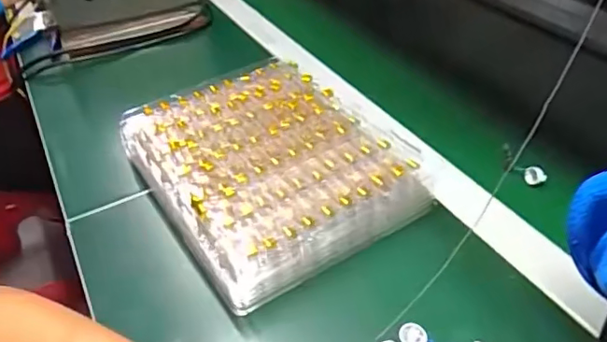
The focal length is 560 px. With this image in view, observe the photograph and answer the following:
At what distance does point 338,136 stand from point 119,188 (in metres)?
0.221

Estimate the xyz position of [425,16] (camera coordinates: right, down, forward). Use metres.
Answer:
(0.270, -0.342, 1.232)

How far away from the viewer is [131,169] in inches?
21.62

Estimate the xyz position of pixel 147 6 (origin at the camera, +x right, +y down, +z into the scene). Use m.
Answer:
(-0.238, -0.251, 0.847)

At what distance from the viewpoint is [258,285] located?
1.349 ft

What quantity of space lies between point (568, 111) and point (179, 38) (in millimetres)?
563

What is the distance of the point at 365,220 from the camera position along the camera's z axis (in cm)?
43.7

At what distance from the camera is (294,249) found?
418 millimetres

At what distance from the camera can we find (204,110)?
1.850 ft

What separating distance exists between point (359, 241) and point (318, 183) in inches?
2.36

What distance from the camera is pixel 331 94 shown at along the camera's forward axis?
0.551m

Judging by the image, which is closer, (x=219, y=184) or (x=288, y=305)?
(x=288, y=305)

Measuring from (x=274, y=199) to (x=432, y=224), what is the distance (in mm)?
136

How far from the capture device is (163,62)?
33.80 inches

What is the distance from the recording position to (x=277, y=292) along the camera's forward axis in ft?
1.368

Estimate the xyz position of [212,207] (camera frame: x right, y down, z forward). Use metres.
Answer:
(-0.073, 0.030, 0.447)

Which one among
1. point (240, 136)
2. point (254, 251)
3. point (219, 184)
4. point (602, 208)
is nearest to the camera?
point (602, 208)

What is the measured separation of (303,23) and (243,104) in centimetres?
63.4

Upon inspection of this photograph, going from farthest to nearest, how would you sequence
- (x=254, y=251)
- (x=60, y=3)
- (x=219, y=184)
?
(x=60, y=3) → (x=219, y=184) → (x=254, y=251)

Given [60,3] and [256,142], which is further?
[60,3]

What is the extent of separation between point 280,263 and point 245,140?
0.145 m

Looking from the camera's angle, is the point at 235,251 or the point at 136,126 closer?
the point at 235,251

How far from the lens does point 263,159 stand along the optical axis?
494 mm
